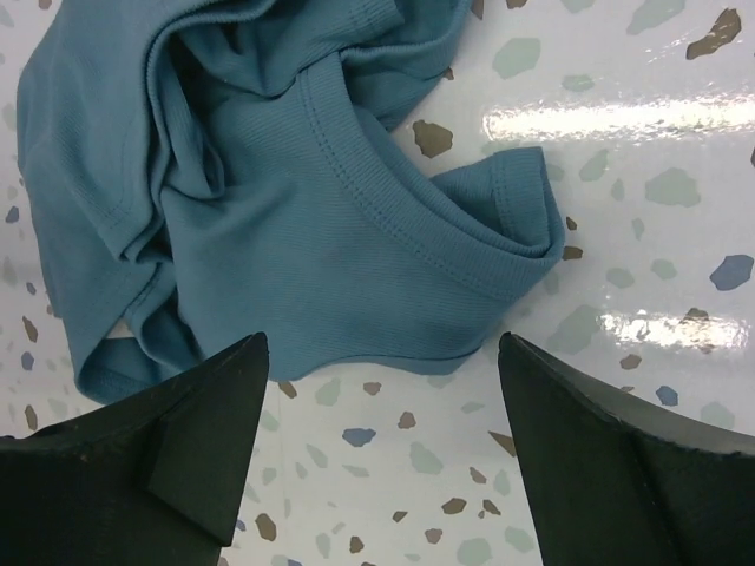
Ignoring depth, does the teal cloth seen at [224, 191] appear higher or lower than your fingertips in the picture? higher
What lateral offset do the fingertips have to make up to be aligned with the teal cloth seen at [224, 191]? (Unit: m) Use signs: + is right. -0.072
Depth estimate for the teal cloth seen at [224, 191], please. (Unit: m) 0.210
